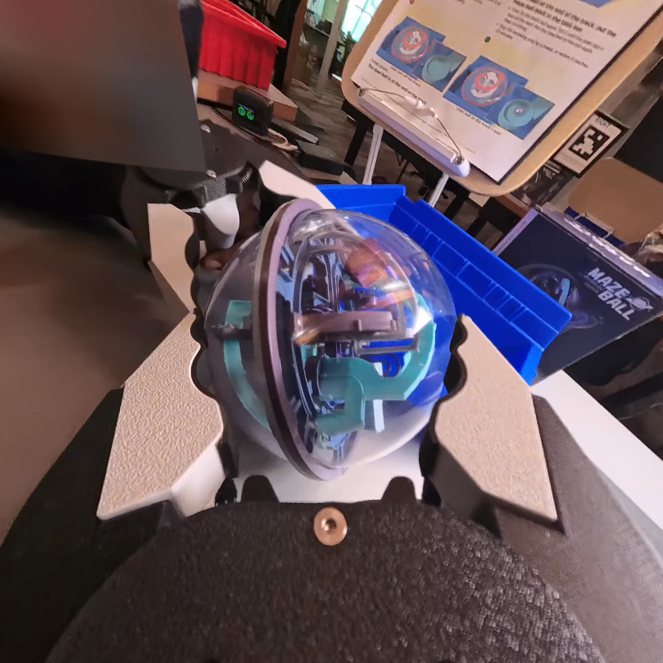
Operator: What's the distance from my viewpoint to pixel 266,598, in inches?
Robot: Pixel 266,598 sits about 1.6 inches away.
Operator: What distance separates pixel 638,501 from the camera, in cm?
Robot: Depth: 32.0 centimeters.
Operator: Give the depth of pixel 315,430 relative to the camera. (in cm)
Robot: 12.0 centimeters, roughly.
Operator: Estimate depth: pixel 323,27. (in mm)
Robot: 4603 millimeters, roughly.
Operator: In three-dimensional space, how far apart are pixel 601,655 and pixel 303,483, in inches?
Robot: Roughly 7.1 inches.
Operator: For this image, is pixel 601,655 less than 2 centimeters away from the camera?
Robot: no
